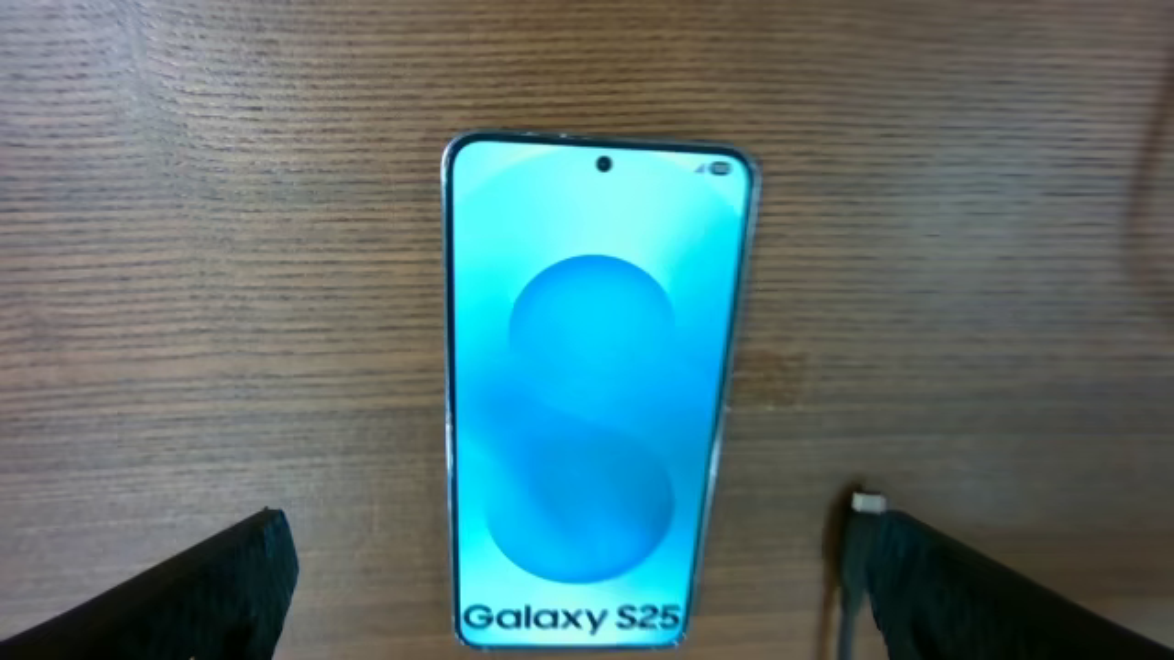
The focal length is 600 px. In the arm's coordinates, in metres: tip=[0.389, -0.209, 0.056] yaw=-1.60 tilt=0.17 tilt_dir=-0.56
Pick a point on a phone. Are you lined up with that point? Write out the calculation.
Phone: at (600, 226)
Spot straight below the gripper: (564, 398)
Gap right in the picture: about 0.008 m
Gap up in the picture: about 0.043 m
Picture right, in the arm's axes = (cos(yaw), sin(yaw)) = (cos(-1.60), sin(-1.60)) = (-0.029, -1.000)
Picture up, in the arm's axes = (-sin(yaw), cos(yaw)) = (1.000, -0.029)
Move = gap right * picture right + gap up * picture up = 0.008 * (-0.029, -1.000) + 0.043 * (1.000, -0.029) = (0.043, -0.009) m
Target = tip + move = (0.389, -0.209) + (0.043, -0.009) = (0.432, -0.218) m
Distance to move = sqrt(0.043^2 + (-0.009)^2) = 0.044 m
Lined up (within 0.02 m)? 0.044 >= 0.02, so no
